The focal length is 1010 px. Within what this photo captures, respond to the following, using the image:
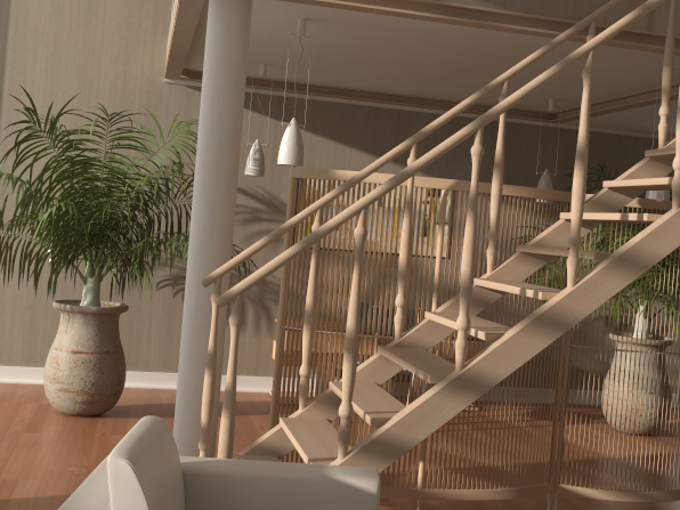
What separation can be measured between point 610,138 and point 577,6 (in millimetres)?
3972

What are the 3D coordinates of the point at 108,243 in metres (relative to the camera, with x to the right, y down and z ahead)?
(-1.49, -0.08, 6.68)

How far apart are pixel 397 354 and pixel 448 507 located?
119cm

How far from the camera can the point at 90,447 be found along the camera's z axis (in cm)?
590

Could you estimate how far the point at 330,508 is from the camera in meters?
3.25

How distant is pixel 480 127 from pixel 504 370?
0.91 meters

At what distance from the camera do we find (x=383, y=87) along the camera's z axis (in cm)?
784

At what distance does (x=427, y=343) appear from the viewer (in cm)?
467

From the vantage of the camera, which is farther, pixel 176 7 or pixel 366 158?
pixel 366 158

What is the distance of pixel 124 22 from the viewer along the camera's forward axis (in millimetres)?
7859

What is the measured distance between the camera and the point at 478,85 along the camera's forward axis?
7.27 meters

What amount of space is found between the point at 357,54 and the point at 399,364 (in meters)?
2.82

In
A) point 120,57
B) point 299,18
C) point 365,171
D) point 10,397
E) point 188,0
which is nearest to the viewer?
point 365,171

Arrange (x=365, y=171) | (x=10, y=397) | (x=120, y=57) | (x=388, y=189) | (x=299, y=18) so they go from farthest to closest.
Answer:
(x=120, y=57)
(x=10, y=397)
(x=299, y=18)
(x=365, y=171)
(x=388, y=189)

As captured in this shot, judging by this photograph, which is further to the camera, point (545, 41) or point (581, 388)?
point (581, 388)

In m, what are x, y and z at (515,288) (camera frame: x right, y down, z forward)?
(0.72, 0.14, 4.13)

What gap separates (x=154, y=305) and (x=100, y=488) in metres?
5.13

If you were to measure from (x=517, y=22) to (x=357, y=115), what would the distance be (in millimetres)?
3430

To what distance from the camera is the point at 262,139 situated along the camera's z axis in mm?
8105

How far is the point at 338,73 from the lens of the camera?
735cm

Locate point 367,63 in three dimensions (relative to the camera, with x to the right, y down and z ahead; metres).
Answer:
(0.19, -1.29, 6.77)

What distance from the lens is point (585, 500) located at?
5449 mm

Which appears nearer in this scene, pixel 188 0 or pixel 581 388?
pixel 188 0
